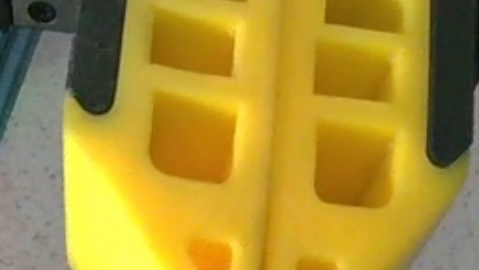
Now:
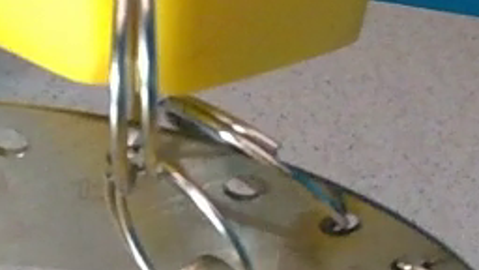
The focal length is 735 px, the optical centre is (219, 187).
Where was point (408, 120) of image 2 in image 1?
hidden
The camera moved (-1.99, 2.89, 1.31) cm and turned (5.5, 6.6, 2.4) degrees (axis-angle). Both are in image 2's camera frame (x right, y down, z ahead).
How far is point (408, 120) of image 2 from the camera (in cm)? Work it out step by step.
Same point in image 1: hidden, so can't triangulate
Estimated depth ≈ 53.3 cm
